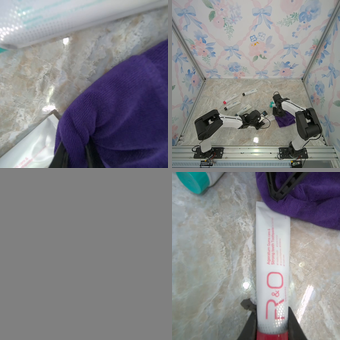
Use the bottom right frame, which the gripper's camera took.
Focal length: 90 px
(1) How much distance separates the camera from the spot at pixel (221,313)? I need it in cm. Roughly is fine. Digits only.
Solution: 10
(2) I want to know how far the tube at pixel (273,259) is from the camera. I need it in cm. Roughly is fine. Digits only.
Solution: 9
(3) Which lies at the greater depth: the spot at pixel (237,307) or the spot at pixel (217,234)?
Solution: spot at pixel (217,234)
(4) If I'm looking through this camera, how far away is the cloth at pixel (321,200)? I need it in cm. Roughly is fine. Digits only.
Solution: 11
(5) How far is the spot at pixel (236,279) from where the picture was taken? I need it in cm. Roughly is fine. Digits only.
Solution: 11
(6) Figure out whether the spot at pixel (272,293) or the spot at pixel (210,247) is nearer the camera.
Solution: spot at pixel (272,293)
(7) please estimate depth for the spot at pixel (183,256)
I need it in cm. Roughly is fine. Digits only.
Solution: 12
